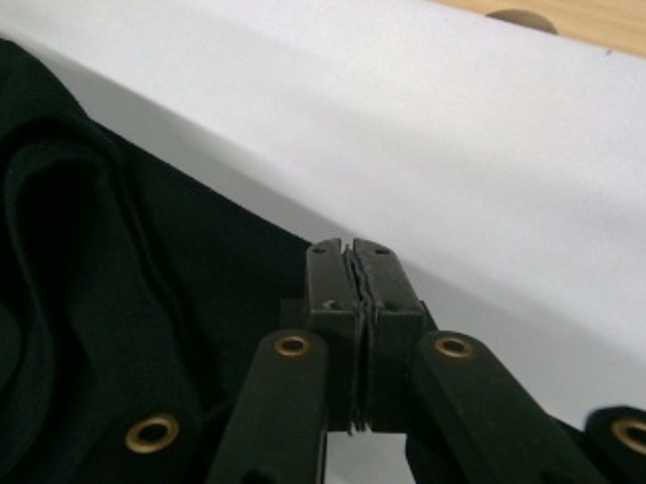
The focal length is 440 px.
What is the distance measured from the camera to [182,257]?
174mm

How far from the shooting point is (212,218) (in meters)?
0.177

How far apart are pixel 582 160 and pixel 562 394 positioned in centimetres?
10.2

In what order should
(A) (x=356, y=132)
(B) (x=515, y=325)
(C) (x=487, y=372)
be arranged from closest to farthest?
(C) (x=487, y=372) → (B) (x=515, y=325) → (A) (x=356, y=132)

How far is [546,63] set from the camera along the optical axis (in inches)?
8.74

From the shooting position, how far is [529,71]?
221 millimetres

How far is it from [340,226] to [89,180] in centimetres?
11.0

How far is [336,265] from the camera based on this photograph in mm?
93

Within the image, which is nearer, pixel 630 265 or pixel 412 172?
pixel 630 265

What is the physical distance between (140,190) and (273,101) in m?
0.092

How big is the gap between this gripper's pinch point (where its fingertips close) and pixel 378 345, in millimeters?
38

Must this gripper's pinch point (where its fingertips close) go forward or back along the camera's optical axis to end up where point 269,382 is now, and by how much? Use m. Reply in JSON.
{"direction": "back", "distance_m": 0.050}

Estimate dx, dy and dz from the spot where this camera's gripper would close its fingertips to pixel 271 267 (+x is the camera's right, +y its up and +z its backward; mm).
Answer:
(-23, -3, -52)

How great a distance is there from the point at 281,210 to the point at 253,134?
0.051m

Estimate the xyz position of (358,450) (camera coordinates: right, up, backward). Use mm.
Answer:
(13, -76, -161)

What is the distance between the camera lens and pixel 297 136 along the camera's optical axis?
0.227 metres

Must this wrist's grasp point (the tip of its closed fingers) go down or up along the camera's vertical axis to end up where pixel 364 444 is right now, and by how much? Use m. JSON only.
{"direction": "down", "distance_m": 0.068}

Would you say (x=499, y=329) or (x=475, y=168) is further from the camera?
(x=475, y=168)

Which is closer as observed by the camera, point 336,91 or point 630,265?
point 630,265

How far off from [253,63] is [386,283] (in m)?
0.210

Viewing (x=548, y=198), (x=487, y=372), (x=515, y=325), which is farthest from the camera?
(x=548, y=198)

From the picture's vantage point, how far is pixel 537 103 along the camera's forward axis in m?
0.212

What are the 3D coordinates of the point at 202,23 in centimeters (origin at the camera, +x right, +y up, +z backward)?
(-7.8, 14.1, -27.8)

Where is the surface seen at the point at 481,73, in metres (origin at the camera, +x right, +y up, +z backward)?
(0.080, 0.085, -0.225)

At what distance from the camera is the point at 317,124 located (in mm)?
228

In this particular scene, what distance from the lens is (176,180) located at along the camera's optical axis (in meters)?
0.187

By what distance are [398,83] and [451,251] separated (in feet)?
0.322
